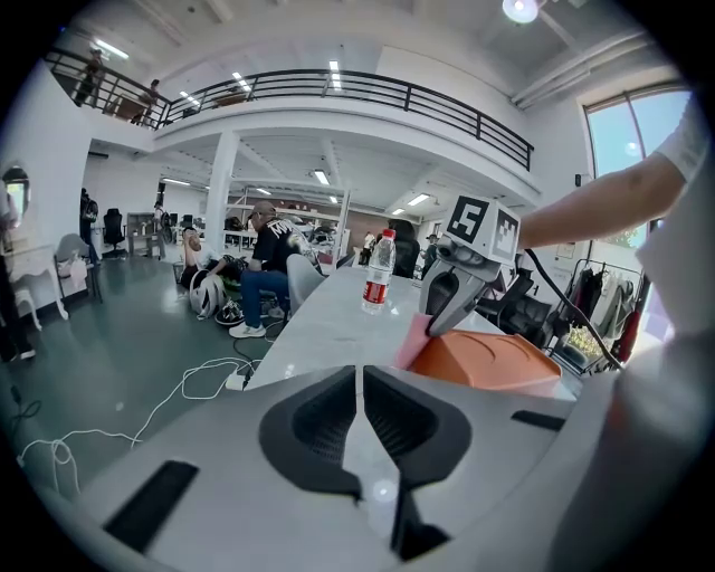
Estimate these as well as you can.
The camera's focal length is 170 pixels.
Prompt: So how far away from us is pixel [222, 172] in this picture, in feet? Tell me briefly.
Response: About 6.1 feet.

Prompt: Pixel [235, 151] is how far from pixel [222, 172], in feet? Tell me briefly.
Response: Around 1.5 feet.

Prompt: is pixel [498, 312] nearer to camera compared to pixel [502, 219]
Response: no

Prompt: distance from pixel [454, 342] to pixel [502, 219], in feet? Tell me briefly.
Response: The distance is about 0.6 feet.

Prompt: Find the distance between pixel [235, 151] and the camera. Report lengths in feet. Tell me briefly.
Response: The camera is 6.3 feet from pixel [235, 151].

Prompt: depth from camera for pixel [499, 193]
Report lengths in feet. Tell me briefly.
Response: Roughly 8.5 feet from the viewpoint.

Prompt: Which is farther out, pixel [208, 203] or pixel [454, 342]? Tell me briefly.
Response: Pixel [208, 203] is farther.

